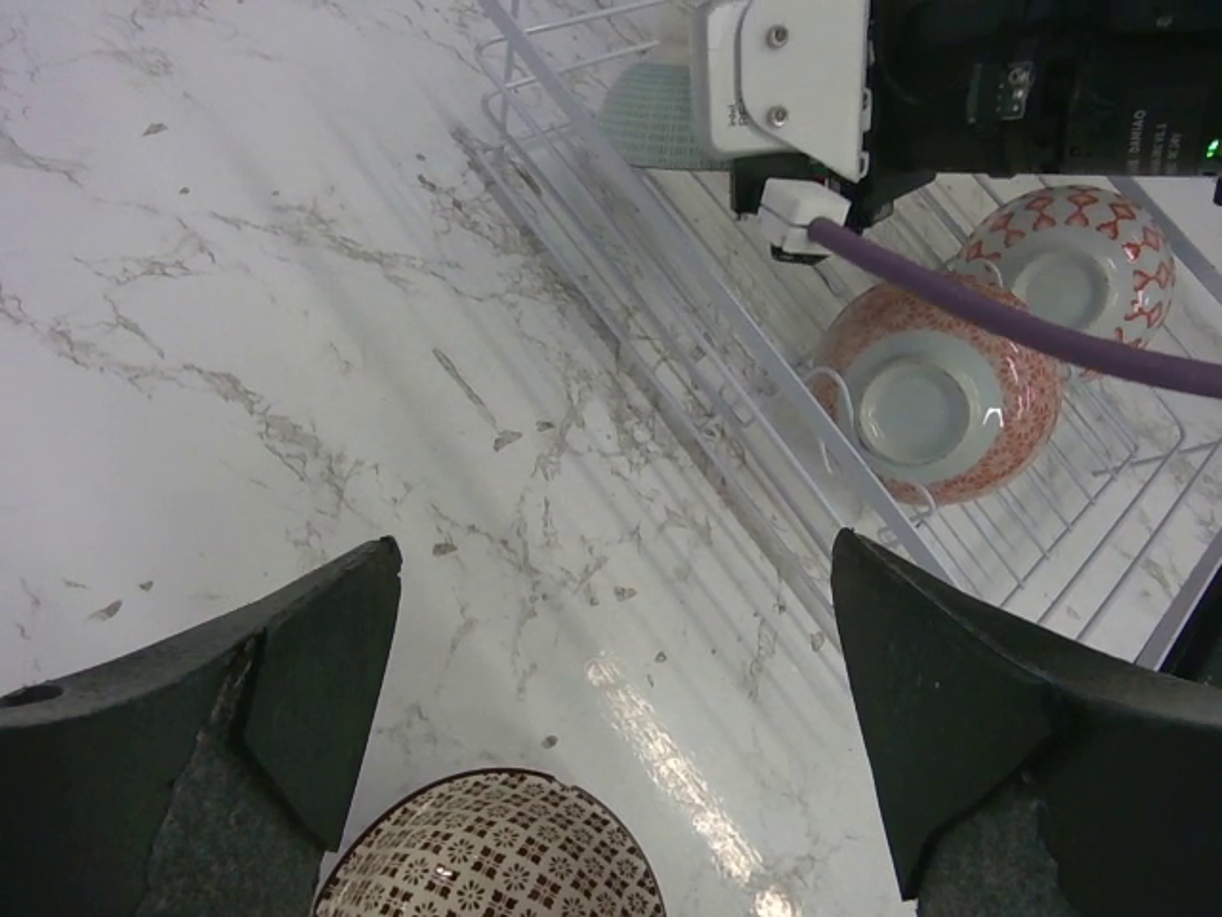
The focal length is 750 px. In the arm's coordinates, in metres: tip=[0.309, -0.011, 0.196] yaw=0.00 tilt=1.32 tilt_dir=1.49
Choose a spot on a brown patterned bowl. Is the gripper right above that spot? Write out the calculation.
Brown patterned bowl: pixel (447, 831)
Going straight down, the gripper lands at: (488, 685)
Error right in the image ≈ -0.017 m
Error up in the image ≈ -0.054 m
Image right, in the arm's axes = (cos(yaw), sin(yaw)) = (cos(0.00), sin(0.00)) = (1.000, 0.000)
Image up, in the arm's axes = (-sin(yaw), cos(yaw)) = (0.000, 1.000)
Move = error right × image right + error up × image up = -0.017 × (1.000, 0.000) + (-0.054) × (0.000, 1.000) = (-0.017, -0.054) m
New position = tip + move = (0.309, -0.011) + (-0.017, -0.054) = (0.292, -0.065) m
Length of the move = √((-0.017)² + (-0.054)²) = 0.057 m
Lined up (within 0.02 m)? 0.057 ≥ 0.02, so no
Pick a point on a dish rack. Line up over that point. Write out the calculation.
Dish rack: pixel (1100, 549)
Going straight down, the gripper lands at: (488, 685)
Error right in the image ≈ 0.376 m
Error up in the image ≈ 0.095 m
Image right, in the arm's axes = (cos(yaw), sin(yaw)) = (cos(0.00), sin(0.00)) = (1.000, 0.000)
Image up, in the arm's axes = (-sin(yaw), cos(yaw)) = (0.000, 1.000)
Move = error right × image right + error up × image up = 0.376 × (1.000, 0.000) + 0.095 × (0.000, 1.000) = (0.376, 0.095) m
New position = tip + move = (0.309, -0.011) + (0.376, 0.095) = (0.685, 0.084) m
Length of the move = √(0.376² + 0.095²) = 0.388 m
Lined up to begin with (within 0.02 m)? 0.388 ≥ 0.02, so no
